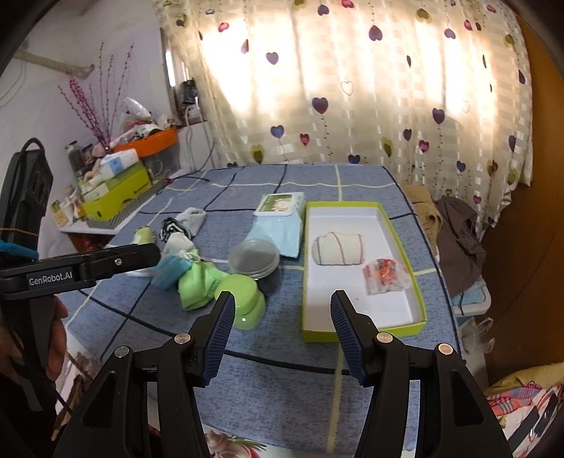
Would you mind estimating how wide the rolled sock is?
=> ~4.9 centimetres
Please report the distance between the lens and the small packet at (x=385, y=276).
=> ~26.8 centimetres
